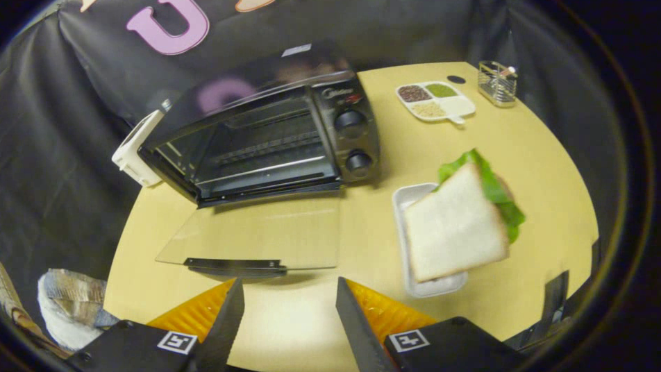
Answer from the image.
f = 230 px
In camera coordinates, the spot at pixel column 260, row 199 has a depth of 0.357 metres.
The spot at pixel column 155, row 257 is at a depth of 0.347 metres.
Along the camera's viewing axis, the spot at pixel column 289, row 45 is 0.539 metres out.
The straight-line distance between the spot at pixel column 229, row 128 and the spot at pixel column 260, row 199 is 0.245 metres.
